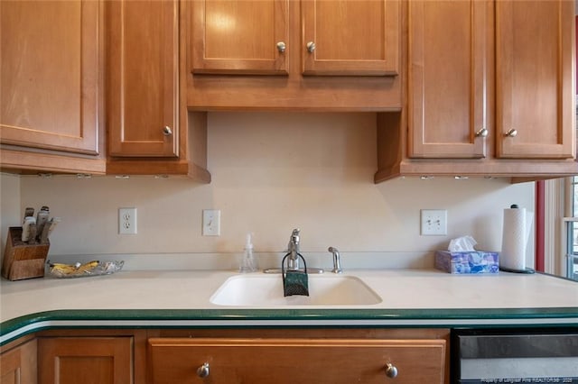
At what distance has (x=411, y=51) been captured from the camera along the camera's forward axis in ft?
3.55

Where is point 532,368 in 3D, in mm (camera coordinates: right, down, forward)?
(661, 480, 808)

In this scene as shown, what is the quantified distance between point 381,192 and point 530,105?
0.64 metres

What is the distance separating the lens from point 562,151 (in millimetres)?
1102

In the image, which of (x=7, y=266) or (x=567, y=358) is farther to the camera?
(x=7, y=266)

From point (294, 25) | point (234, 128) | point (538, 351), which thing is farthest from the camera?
point (234, 128)

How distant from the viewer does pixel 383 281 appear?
1.16 m

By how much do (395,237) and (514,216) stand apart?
506 mm

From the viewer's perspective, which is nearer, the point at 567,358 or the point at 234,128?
the point at 567,358

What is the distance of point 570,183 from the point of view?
2.14 m

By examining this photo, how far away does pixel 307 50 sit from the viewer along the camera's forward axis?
1061 mm

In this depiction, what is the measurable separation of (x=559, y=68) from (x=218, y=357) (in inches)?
60.1

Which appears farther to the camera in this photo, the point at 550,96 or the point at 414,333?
the point at 550,96

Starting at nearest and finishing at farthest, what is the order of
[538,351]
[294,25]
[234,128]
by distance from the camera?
[538,351], [294,25], [234,128]

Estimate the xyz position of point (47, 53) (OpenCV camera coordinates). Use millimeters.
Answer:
(-785, -450, 966)

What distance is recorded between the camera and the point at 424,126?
1.08 m

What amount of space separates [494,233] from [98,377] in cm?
167

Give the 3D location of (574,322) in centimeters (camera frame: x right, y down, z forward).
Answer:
(80, 36, 83)

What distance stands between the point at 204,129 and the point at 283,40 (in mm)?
545

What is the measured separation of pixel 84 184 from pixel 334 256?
1211mm

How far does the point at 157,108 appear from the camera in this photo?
106 centimetres

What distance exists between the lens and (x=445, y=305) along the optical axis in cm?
86

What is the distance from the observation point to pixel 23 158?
3.05 ft
